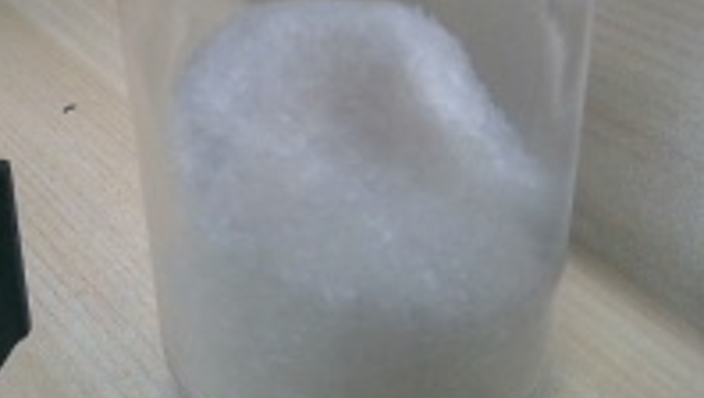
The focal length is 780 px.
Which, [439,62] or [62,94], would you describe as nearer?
[439,62]

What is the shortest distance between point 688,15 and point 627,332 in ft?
0.425

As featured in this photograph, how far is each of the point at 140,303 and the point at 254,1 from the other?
97mm

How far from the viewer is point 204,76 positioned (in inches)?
3.83

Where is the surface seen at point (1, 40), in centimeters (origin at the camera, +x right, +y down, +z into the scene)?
(-11.2, -5.1, 24.0)

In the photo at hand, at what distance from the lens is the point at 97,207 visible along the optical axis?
188 mm

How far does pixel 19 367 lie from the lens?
0.514 feet

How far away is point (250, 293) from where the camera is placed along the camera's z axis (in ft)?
0.378

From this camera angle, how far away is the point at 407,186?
10.3 cm

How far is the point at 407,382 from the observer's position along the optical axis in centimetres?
12.3

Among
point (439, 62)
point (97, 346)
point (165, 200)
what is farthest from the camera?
point (97, 346)

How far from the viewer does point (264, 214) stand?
0.347 feet

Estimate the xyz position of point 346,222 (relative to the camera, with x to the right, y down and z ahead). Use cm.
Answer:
(-0.1, 0.3, 10.5)

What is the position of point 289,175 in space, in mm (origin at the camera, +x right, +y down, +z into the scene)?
(-8, -3, 101)

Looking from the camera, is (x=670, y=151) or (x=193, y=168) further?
(x=670, y=151)

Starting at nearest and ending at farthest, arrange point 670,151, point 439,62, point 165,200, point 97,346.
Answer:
1. point 439,62
2. point 165,200
3. point 97,346
4. point 670,151

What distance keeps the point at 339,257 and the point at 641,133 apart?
130 mm

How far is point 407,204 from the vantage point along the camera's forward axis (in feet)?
0.342

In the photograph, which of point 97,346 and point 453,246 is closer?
point 453,246

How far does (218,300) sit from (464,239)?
0.038 metres

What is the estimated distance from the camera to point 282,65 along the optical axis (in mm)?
93
